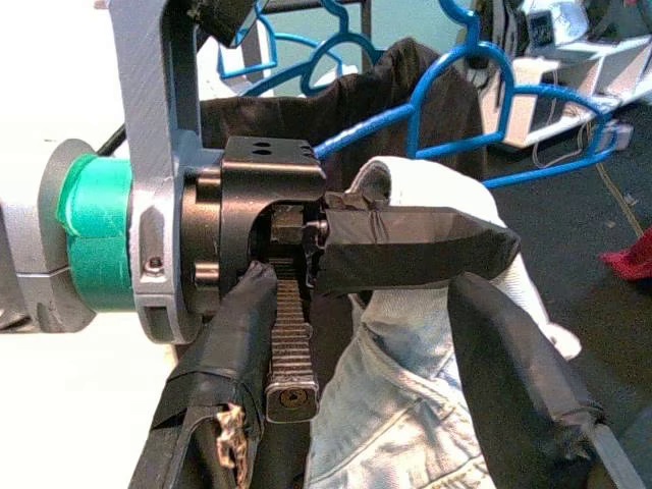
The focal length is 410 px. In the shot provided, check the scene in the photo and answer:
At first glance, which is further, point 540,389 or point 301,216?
point 301,216

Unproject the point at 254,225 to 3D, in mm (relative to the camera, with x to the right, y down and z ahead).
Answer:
(-21, -4, 118)

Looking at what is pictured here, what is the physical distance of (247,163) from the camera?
4.70 inches

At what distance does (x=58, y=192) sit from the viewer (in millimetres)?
107

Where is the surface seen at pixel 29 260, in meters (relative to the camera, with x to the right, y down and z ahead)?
(-0.075, 0.005, 0.103)

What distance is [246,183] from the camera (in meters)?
0.117

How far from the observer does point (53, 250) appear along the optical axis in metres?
0.106

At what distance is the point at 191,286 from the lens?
0.383 feet

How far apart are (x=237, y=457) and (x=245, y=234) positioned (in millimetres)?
61

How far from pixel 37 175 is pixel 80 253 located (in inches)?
0.87

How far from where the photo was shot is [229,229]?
114 millimetres

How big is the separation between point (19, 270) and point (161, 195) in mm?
41

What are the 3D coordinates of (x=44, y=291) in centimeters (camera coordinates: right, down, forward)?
(-7.4, 1.3, 10.8)

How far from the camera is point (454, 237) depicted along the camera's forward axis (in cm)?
13.3

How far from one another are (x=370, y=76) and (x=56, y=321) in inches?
11.46

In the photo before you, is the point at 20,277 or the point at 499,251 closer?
the point at 20,277

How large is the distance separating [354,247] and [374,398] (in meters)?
0.095

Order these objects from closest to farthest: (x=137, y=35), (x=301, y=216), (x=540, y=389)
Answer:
(x=540, y=389)
(x=137, y=35)
(x=301, y=216)

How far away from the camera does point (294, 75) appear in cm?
30.7

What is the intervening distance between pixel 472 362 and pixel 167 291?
0.254 ft

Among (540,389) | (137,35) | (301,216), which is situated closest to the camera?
(540,389)

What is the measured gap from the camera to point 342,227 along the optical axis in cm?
12.3

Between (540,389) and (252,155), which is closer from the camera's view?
(540,389)
